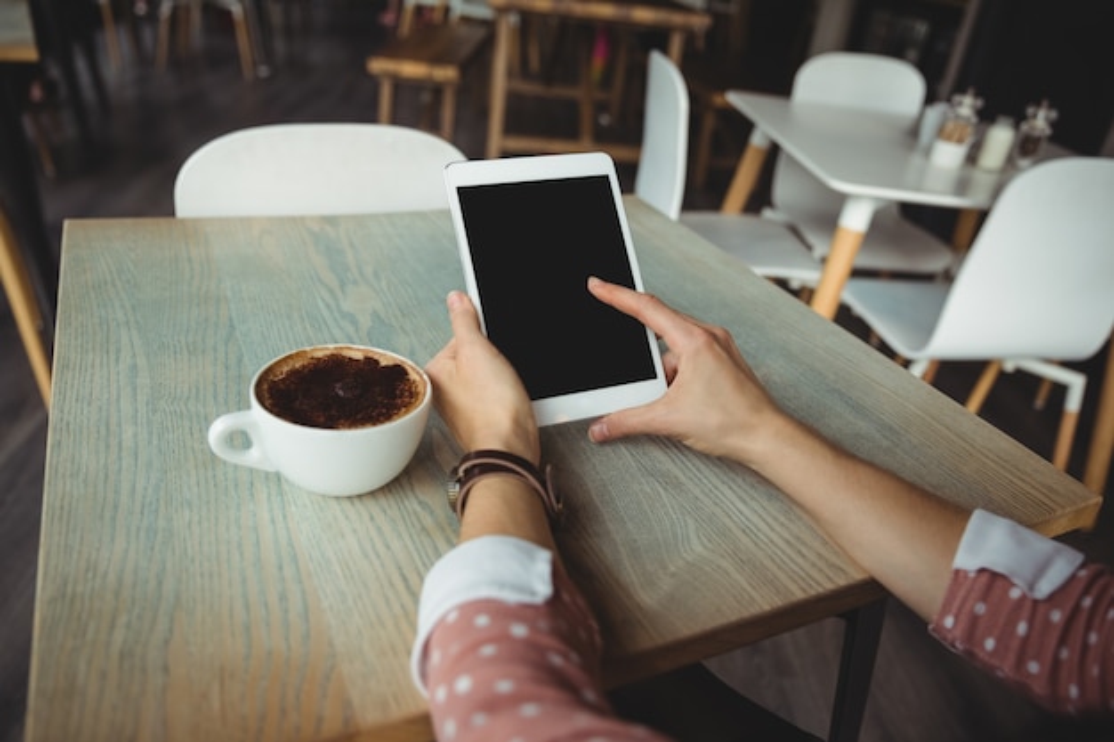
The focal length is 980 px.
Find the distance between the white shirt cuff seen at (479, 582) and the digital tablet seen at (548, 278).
~26.5 cm.
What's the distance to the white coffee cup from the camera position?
~56.9 cm.
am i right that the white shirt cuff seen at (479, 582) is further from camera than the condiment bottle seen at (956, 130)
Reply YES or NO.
NO.
